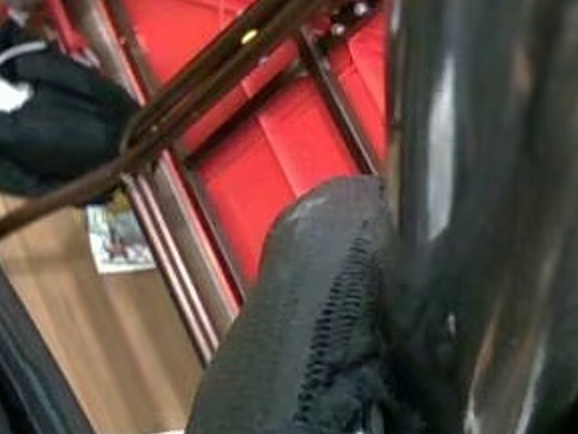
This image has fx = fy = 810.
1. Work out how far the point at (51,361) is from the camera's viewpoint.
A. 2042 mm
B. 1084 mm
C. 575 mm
C
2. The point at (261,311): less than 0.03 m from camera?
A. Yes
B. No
B
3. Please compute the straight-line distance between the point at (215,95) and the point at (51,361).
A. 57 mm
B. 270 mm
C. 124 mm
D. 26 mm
B
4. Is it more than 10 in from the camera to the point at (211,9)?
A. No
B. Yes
B
